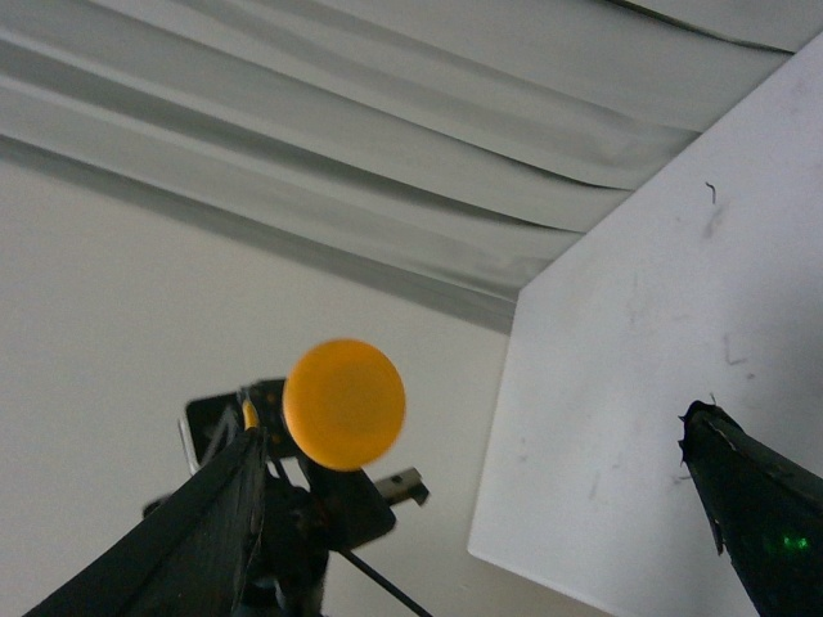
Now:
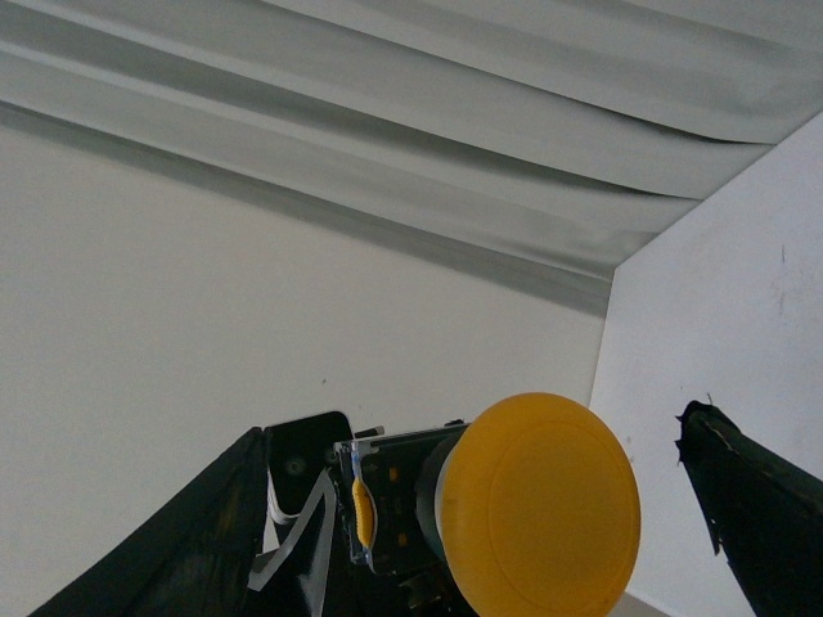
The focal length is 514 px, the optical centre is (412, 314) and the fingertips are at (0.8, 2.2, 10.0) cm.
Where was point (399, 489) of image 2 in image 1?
[273, 407]
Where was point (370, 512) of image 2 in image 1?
[254, 416]
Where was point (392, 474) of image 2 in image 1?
[269, 398]
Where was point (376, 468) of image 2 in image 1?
[259, 393]
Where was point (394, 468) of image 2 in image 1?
[270, 395]
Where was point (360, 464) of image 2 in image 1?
[249, 393]
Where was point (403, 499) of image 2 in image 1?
[275, 412]
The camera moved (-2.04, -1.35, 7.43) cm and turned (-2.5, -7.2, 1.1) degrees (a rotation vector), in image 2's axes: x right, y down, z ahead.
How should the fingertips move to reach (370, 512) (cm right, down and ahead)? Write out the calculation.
Match in image 1: (254, 416)
Lens distortion: small
With the camera's turn undone = (254, 416) rotated by (2.5, 7.2, -1.1) degrees = (325, 392)
Parallax in y = 392 − 512 = -120 px
Pixels from centre = 392 − 314 = 78 px
Depth = (focal length × move down − pixels from centre × move ahead) / parallax = (514 × (-1.35) − 78 × 7.43) / (-120) = (-693.9 − 579.54) / (-120) = -1273.44 / (-120) = 10.6 cm
Right of the camera = (x − centre x) × depth / focal length = (370 − 412) × 10.6 / 514 = -0.9 cm
Down from the camera = (y − centre y) × depth / focal length = (512 − 314) × 10.6 / 514 = 4.1 cm
From the fingertips = (right, down, depth) − fingertips = (-0.9, 4.1, 10.6) − (0.8, 2.2, 10.0) = (-1.7, 1.9, 0.6) cm
Between the fingers? no
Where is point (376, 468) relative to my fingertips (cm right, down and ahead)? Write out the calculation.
Match in image 1: (259, 393)
Lens distortion: small
With the camera's turn undone = (259, 393) rotated by (2.5, 7.2, -1.1) degrees = (329, 370)
Parallax in y = 370 − 468 = -98 px
Pixels from centre = 370 − 314 = 56 px
Depth = (focal length × move down − pixels from centre × move ahead) / parallax = (514 × (-1.35) − 56 × 7.43) / (-98) = (-693.9 − 416.08) / (-98) = -1109.98 / (-98) = 11.3 cm
Right of the camera = (x − centre x) × depth / focal length = (376 − 412) × 11.3 / 514 = -0.8 cm
Down from the camera = (y − centre y) × depth / focal length = (468 − 314) × 11.3 / 514 = 3.4 cm
From the fingertips = (right, down, depth) − fingertips = (-0.8, 3.4, 11.3) − (0.8, 2.2, 10.0) = (-1.6, 1.2, 1.3) cm
Between the fingers? maybe
